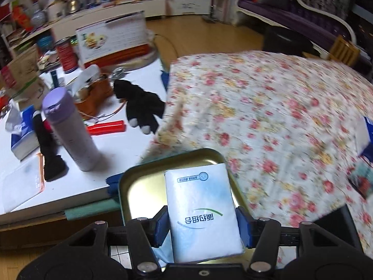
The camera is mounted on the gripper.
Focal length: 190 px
Grasp planning: width of the white rectangular soft tissue pack at pixel (203, 211), in cm?

4.5

How far away does the shallow gold metal tin tray at pixel (141, 186) sit from the point where this was shot, in cm?

34.2

the depth at the white rectangular soft tissue pack at pixel (203, 211), in cm?

12.8

